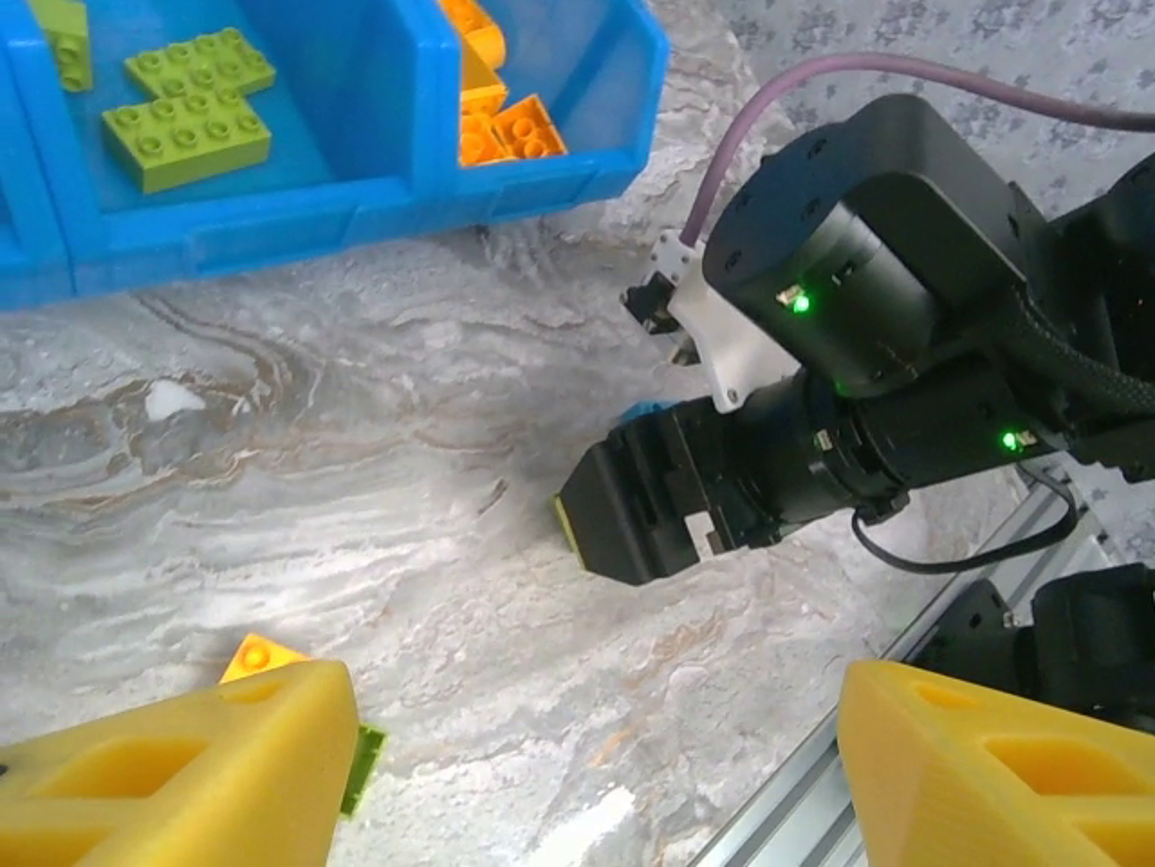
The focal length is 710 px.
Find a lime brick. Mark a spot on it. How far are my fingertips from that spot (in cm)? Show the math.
Where the fingertips would meet: at (596, 701), depth: about 9.3 cm
Lime brick: at (170, 143), depth: about 32.0 cm
Ahead = object depth - fingertip depth = 32.0 - 9.3 = 22.7 cm
Right of the fingertips: about -19.1 cm
Down from the fingertips: about -16.8 cm
Total distance = sqrt(ahead^2 + right^2 + down^2) = sqrt(22.7^2 + (-19.1)^2 + (-16.8)^2) = 34.1 cm
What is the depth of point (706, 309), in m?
0.28
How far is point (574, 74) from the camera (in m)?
0.42
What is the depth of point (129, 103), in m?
0.33
